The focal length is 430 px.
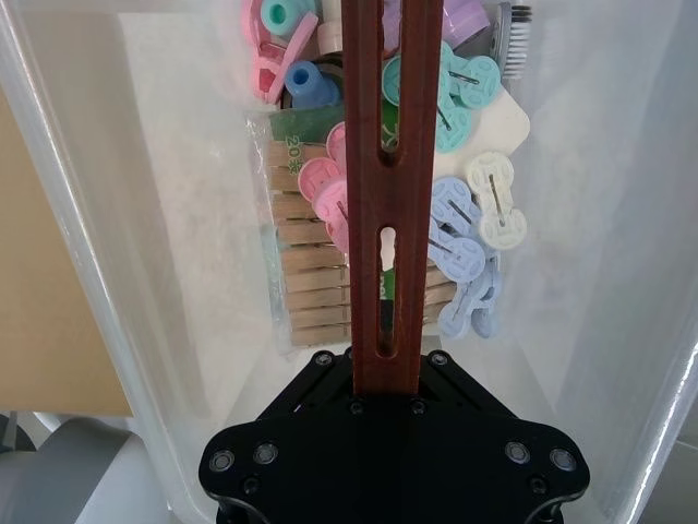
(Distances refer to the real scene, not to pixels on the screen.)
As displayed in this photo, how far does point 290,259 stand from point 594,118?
192mm

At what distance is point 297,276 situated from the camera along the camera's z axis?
0.867 ft

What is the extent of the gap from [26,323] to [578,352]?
0.478 m

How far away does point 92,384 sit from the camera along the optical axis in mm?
432

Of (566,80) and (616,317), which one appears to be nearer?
(566,80)

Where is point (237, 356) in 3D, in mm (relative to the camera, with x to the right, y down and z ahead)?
(-86, 74, 337)

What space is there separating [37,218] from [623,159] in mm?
423

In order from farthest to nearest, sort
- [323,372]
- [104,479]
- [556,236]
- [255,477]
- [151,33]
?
[104,479]
[556,236]
[151,33]
[323,372]
[255,477]

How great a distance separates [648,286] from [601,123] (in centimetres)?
11.6

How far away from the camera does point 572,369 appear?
0.319 meters

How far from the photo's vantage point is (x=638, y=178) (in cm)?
25.0

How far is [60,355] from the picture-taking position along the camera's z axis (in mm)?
415

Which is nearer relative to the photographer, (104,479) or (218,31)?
(218,31)

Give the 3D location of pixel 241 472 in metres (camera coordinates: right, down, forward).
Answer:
(-0.026, 0.052, 0.105)

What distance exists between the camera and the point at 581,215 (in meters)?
0.263

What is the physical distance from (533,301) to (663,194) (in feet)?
0.326

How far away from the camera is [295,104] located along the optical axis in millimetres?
230

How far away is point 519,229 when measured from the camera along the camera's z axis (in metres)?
0.237

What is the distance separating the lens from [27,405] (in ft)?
1.489

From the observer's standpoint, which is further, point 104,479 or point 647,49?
point 104,479

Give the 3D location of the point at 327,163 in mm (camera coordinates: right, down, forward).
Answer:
(-10, -53, 230)

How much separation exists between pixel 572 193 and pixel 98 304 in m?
0.254

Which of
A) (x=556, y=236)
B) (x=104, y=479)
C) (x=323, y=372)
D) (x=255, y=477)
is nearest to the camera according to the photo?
(x=255, y=477)
